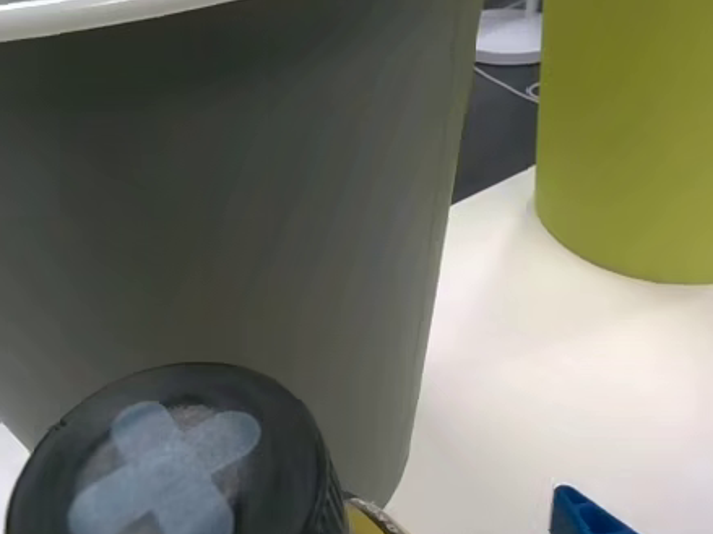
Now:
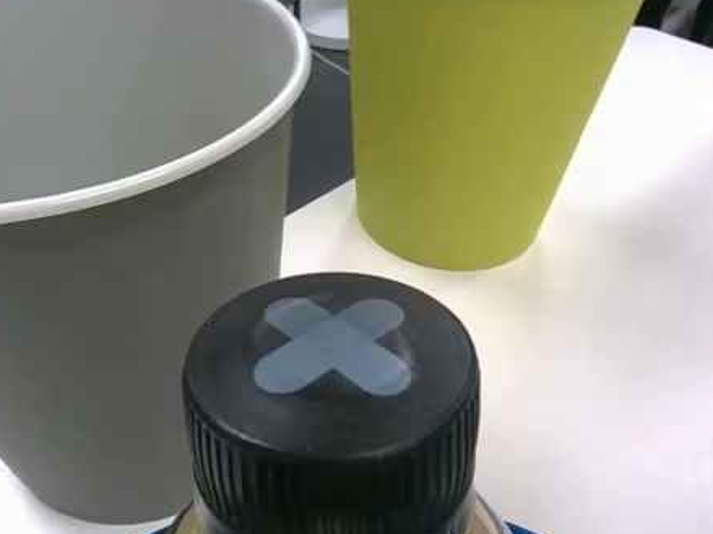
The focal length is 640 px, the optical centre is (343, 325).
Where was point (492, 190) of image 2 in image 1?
out of view
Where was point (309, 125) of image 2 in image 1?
[476, 140]
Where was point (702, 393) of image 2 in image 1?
out of view
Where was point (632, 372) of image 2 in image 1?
out of view
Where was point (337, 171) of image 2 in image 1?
hidden
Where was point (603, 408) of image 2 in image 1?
out of view
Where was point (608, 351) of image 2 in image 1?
out of view
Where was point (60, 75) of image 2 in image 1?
out of view
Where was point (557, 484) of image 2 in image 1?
out of view
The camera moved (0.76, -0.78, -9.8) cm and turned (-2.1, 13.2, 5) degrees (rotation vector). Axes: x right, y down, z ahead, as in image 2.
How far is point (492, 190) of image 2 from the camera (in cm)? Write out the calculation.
Match in image 1: out of view, so can't triangulate
Estimated depth ≈ 44.3 cm
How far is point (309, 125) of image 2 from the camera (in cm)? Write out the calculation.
Match in image 1: (476, 140)
Lens distortion: small
Without the rotation = (476, 140) rotated by (2.1, -13.2, -5) degrees = (310, 113)
Parallax in y = 113 − 125 = -12 px
Pixels from centre = 113 − 325 = -212 px
Depth = (focal length × move down − pixels from centre × move ahead) / parallax = (640 × (-0.78) − (-212) × (-9.8)) / (-12) = (-499.2 − 2077.6) / (-12) = -2576.8 / (-12) = 214.7 cm
